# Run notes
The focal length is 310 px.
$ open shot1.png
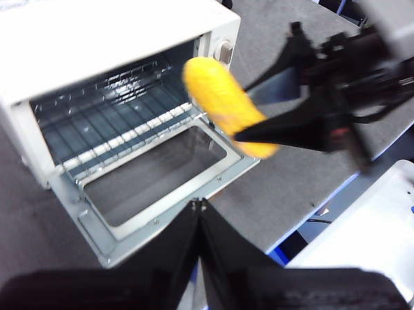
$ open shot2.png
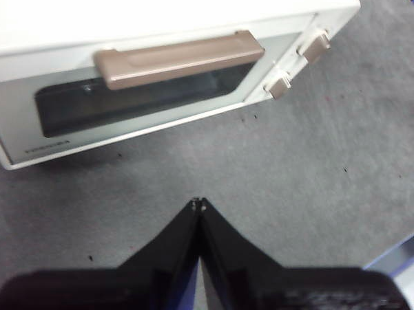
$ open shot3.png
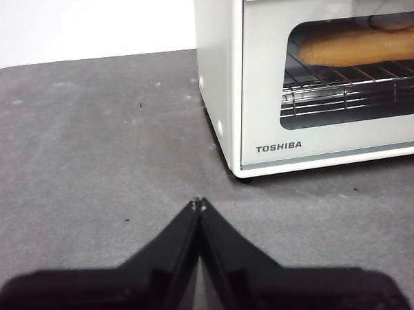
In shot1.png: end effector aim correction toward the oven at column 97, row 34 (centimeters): left by 13.2, then up by 6.3
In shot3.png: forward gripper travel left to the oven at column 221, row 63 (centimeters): 16.0
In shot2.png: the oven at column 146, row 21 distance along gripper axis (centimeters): 13.0
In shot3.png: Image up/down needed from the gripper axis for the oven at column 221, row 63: up
